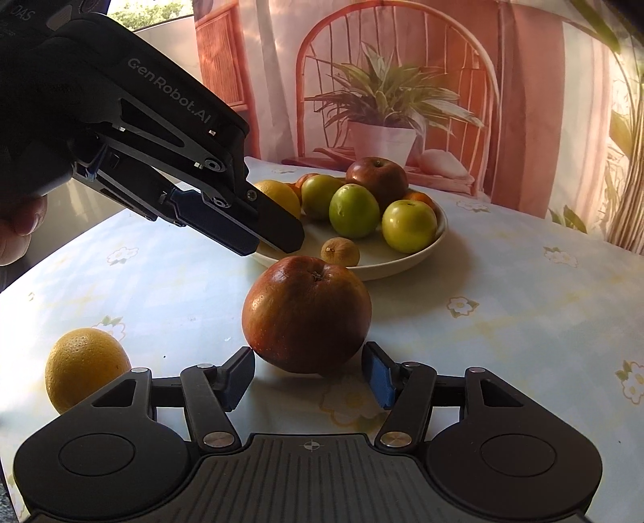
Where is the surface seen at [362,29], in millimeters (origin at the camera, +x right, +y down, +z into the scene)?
(95, -440, 381)

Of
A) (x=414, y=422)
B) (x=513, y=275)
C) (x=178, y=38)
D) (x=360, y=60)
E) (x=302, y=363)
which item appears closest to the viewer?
(x=414, y=422)

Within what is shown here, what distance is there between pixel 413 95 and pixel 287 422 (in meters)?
0.50

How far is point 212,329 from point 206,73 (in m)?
0.75

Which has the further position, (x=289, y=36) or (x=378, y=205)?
(x=289, y=36)

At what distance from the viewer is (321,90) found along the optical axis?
0.51 meters

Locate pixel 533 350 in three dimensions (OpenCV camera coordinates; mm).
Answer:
(144, 44, 148)

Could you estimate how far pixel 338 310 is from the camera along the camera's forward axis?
0.390 feet

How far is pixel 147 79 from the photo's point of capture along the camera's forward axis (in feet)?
0.21

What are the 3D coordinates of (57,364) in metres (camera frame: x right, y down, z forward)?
(-0.125, 0.042, 0.107)

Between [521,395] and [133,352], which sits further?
[133,352]

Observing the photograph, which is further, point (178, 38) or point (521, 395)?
point (178, 38)

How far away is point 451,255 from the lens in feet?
0.80

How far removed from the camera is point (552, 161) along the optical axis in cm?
33.2

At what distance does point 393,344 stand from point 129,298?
0.22m

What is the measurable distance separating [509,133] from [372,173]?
0.30m

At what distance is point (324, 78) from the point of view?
48.6 cm

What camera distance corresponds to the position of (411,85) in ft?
1.31

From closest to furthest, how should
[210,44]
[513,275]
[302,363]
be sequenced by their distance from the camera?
[302,363] → [513,275] → [210,44]

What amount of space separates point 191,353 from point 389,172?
0.762ft

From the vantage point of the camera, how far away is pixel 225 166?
0.09 meters

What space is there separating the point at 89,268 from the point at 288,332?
303 millimetres

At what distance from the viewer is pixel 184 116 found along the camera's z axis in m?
0.07
